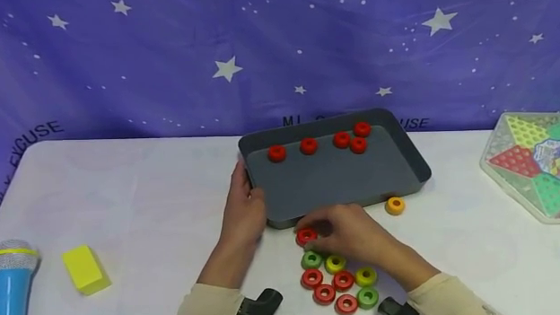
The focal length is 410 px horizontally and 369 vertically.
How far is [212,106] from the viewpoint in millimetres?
694

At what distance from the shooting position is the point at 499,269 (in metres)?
0.530

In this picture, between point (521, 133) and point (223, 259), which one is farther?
point (521, 133)

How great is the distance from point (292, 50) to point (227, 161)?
0.227 metres

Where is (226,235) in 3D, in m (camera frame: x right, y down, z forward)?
(-0.062, 0.104, 0.509)

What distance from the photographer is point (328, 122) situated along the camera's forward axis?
27.41 inches

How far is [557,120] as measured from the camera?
0.702 meters

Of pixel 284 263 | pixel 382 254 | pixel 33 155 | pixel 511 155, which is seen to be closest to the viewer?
pixel 382 254

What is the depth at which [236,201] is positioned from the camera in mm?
550

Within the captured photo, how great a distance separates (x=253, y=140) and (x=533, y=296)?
1.593 feet

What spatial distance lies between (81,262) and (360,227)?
348 millimetres

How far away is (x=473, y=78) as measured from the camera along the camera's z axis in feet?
2.084

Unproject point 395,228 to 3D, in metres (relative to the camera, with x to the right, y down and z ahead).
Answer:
(0.173, 0.118, 0.591)

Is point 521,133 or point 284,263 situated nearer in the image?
point 284,263

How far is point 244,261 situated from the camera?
518 mm

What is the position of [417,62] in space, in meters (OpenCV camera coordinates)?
(0.206, -0.160, 0.605)

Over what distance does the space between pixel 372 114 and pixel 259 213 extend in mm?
301

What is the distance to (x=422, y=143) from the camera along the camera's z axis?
70.9 cm

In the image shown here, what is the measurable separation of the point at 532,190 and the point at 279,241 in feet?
1.371

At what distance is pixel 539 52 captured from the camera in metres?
0.581

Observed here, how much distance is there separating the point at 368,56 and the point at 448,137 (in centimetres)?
24.5

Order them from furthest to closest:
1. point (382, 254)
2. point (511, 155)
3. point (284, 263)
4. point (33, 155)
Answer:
point (33, 155), point (511, 155), point (284, 263), point (382, 254)

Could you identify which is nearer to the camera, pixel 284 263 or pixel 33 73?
pixel 284 263
